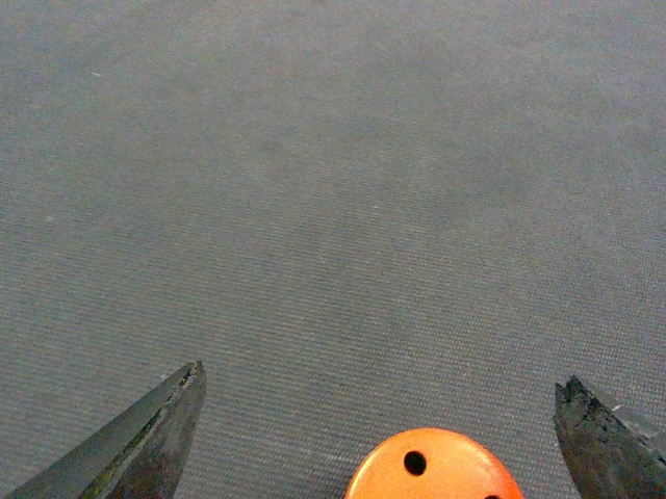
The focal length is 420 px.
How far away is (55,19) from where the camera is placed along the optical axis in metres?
0.369

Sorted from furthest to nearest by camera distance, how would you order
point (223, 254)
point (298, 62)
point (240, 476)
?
point (298, 62), point (223, 254), point (240, 476)

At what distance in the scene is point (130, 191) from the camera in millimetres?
250

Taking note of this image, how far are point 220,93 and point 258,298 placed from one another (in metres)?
0.179

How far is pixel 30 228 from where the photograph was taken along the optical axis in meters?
0.236

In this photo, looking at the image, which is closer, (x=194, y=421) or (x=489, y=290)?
(x=194, y=421)

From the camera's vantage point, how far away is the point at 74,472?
6.5 cm

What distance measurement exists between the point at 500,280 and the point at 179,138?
22.0 cm

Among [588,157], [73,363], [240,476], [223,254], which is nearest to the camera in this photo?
[240,476]

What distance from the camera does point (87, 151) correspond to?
10.69 inches

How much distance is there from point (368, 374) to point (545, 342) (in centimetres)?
8.5

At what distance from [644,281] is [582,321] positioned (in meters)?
0.045

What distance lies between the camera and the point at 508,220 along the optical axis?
0.769ft

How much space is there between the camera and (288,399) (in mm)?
180

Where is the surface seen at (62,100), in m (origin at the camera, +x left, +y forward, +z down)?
(0.203, 0.303, -0.116)

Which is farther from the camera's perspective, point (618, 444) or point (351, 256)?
point (351, 256)

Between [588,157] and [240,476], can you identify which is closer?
[240,476]

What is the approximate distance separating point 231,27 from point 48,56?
14.9cm

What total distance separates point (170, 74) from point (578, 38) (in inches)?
13.10

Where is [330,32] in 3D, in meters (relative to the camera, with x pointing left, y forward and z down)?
(0.008, 0.352, -0.193)

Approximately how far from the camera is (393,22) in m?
0.361

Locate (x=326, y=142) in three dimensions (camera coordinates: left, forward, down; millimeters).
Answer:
(9, 273, -76)

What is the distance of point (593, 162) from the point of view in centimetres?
26.1
